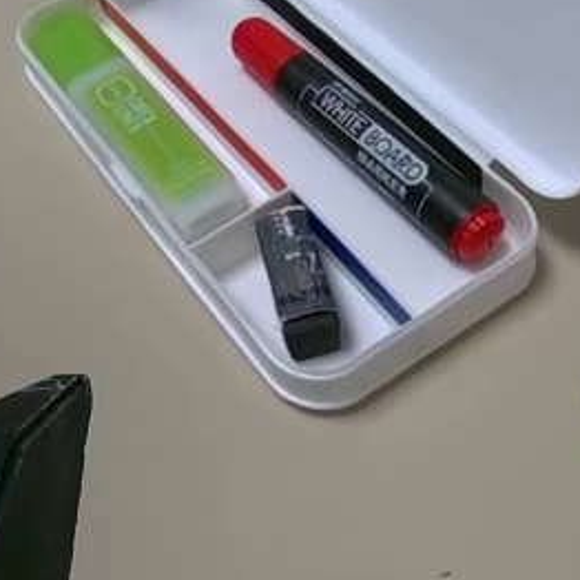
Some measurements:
quick one: does the green highlighter located at 178,169 move right or left to get to the marker located at 461,222?
=> right
Is the gripper opening of 0.04 m too narrow to fit around the green highlighter located at 178,169?
=> No.
Is the marker located at 461,222 too wide to fit in a gripper that opens to 0.008 m?
=> Yes.
